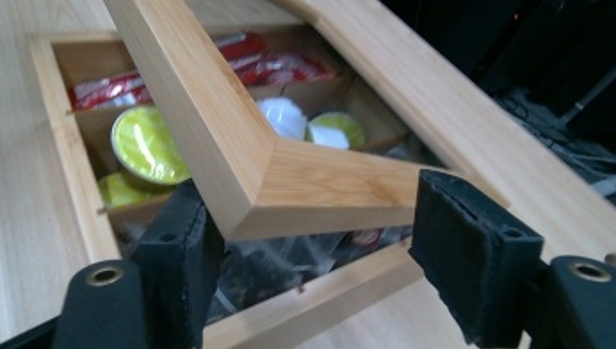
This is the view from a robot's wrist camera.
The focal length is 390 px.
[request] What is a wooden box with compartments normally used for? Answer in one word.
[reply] Storage
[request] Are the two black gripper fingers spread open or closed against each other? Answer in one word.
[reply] Open
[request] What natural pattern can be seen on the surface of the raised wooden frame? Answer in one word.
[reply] Grain
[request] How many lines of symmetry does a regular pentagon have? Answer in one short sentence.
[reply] A regular pentagon has five lines of symmetry.
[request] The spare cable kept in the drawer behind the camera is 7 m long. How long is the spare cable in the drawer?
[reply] The spare cable is 7 m long.
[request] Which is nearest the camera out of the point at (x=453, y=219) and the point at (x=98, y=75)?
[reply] the point at (x=453, y=219)
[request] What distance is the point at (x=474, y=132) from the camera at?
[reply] 18.1 inches
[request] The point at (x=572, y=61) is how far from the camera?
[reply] 74.9 inches
